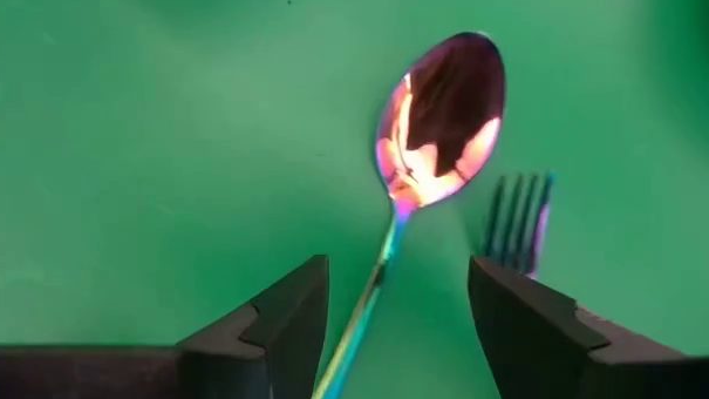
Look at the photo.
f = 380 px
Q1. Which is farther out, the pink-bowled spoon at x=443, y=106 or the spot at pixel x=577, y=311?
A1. The pink-bowled spoon at x=443, y=106 lies farther out.

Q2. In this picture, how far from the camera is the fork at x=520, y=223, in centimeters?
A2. 14.8 cm from the camera.

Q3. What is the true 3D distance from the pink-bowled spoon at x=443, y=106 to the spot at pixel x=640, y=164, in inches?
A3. About 3.6 in.

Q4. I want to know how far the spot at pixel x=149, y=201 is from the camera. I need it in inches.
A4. Roughly 5.4 in from the viewpoint.

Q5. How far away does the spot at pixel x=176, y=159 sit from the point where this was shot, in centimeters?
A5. About 13.9 cm from the camera.

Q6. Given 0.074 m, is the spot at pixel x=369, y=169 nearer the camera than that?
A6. No.

